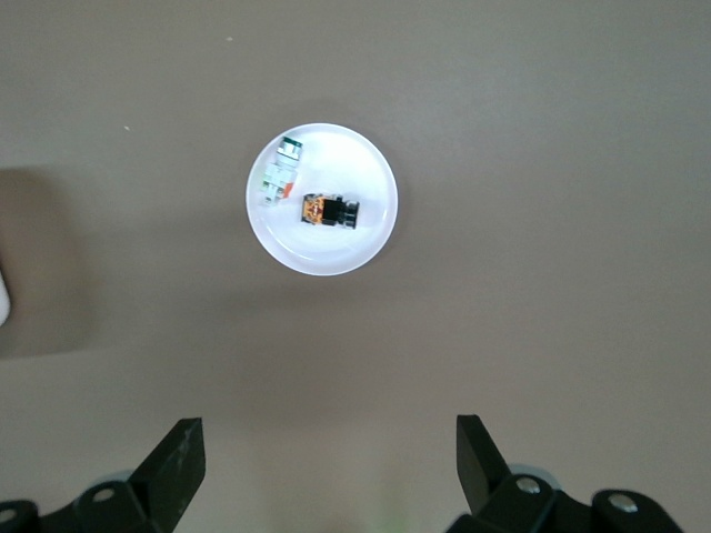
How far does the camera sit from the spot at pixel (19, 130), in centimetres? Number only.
53.2
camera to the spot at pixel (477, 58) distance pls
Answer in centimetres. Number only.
48.9
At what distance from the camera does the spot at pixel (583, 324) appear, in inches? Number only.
22.1
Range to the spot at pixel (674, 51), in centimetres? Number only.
47.9
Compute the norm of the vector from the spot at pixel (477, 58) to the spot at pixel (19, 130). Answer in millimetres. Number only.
565
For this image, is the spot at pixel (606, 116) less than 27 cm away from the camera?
No.
